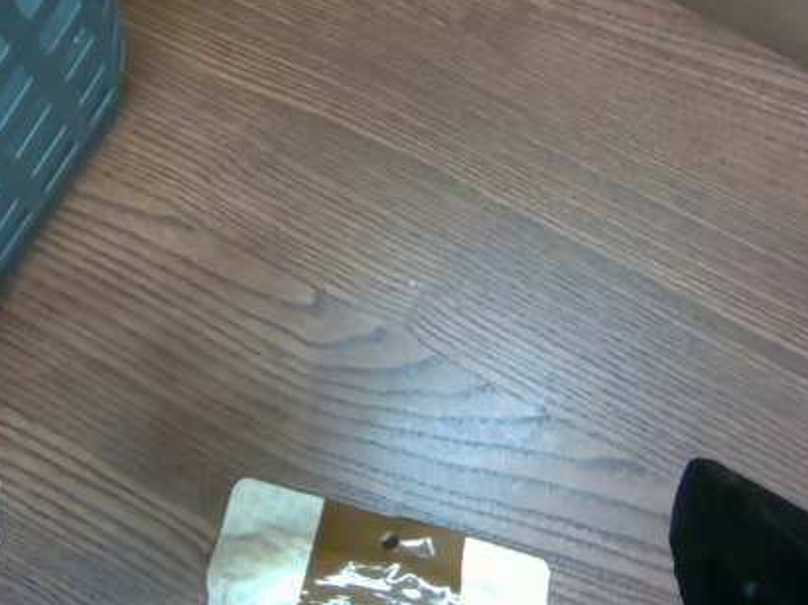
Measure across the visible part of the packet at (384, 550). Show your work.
Real span ≈ 14.1 cm
Opposite edges: (215, 550), (513, 550)
Apparent span = 513 - 215 = 298 px
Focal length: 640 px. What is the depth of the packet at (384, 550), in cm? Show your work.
Depth = focal length × real span / apparent span = 640 × 14.1 / 298 = 30.3 cm
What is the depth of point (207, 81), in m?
0.350
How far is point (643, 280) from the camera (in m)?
0.340
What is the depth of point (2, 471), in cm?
30.3
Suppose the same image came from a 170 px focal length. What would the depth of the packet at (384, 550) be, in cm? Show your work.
Depth = focal length × real span / apparent span = 170 × 14.1 / 298 = 8.0 cm
